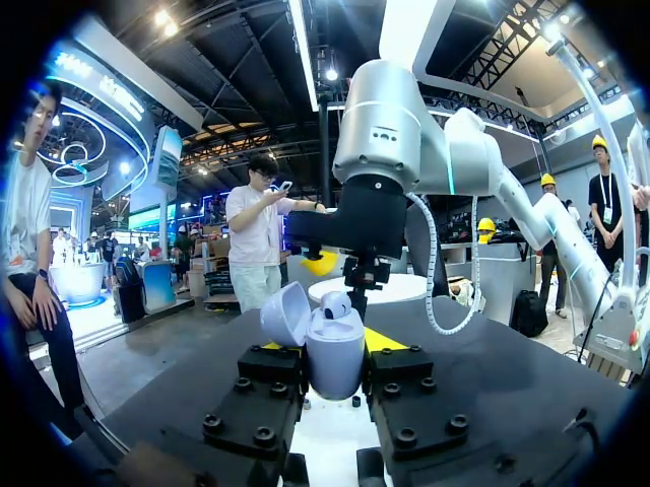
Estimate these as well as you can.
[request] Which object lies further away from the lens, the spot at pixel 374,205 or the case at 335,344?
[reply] the spot at pixel 374,205
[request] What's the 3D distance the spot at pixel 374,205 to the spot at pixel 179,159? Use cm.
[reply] 390.5 cm
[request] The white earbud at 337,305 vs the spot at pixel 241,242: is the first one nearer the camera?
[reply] yes
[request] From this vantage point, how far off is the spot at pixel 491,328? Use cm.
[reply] 35.0 cm
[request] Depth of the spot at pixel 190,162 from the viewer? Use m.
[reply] 5.106 m
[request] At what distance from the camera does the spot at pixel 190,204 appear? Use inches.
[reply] 214.6 in
